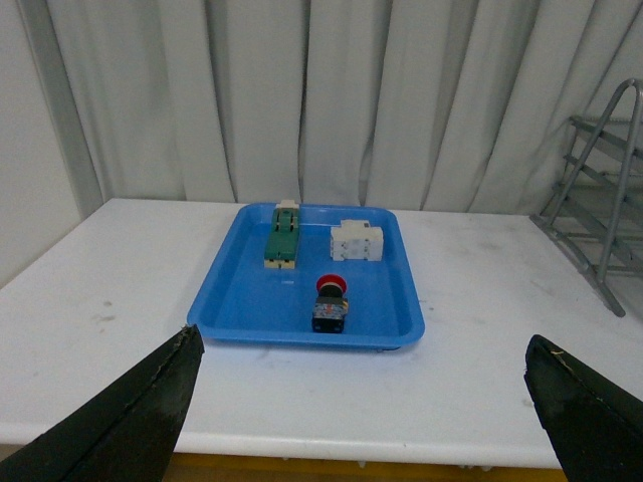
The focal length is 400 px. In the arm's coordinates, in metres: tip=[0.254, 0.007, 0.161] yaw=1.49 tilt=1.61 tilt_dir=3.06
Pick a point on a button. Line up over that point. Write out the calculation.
Button: at (332, 302)
Where the gripper would land: below the picture
Gap right in the picture: about 0.012 m
Gap up in the picture: about 0.306 m
Picture right, in the arm's axes = (cos(yaw), sin(yaw)) = (cos(1.49), sin(1.49)) = (0.081, 0.997)
Picture up, in the arm's axes = (-sin(yaw), cos(yaw)) = (-0.997, 0.081)
Move = gap right * picture right + gap up * picture up = 0.012 * (0.081, 0.997) + 0.306 * (-0.997, 0.081) = (-0.304, 0.037) m
New position = tip + move = (0.254, 0.007) + (-0.304, 0.037) = (-0.050, 0.044) m
Length of the move = sqrt((-0.304)^2 + 0.037^2) = 0.306 m
Lined up before moving (within 0.02 m)? 0.306 >= 0.02, so no
